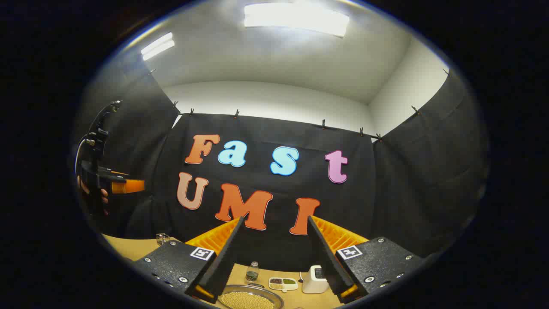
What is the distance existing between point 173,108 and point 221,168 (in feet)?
2.782

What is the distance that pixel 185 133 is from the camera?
91.5cm

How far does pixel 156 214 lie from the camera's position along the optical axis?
681mm

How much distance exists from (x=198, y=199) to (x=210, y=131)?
1.843ft

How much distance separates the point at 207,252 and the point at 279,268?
854mm

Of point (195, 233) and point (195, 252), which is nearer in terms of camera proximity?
point (195, 252)

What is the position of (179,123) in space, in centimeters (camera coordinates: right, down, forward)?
(-75.7, -41.1, 92.8)

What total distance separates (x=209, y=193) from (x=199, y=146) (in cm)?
37.8

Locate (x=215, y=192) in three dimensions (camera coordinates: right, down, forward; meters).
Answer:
(-0.365, 0.182, 0.848)

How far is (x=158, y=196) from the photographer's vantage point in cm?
71.3

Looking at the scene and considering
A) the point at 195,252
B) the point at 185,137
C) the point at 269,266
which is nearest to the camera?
the point at 195,252

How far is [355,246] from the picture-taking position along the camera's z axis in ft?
0.209

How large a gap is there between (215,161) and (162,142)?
0.501 metres

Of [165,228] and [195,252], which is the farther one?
[165,228]

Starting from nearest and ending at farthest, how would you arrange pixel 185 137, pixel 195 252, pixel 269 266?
pixel 195 252, pixel 269 266, pixel 185 137

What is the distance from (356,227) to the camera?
2.240 ft

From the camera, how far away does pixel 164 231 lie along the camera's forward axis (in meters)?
0.688

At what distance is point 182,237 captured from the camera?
74.3 cm

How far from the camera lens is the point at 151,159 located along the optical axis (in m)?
0.756

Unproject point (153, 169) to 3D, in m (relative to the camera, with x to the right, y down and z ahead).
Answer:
(-0.843, 0.012, 0.740)

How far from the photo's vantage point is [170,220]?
0.726m

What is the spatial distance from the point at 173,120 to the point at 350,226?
1581 mm

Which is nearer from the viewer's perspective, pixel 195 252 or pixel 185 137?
pixel 195 252
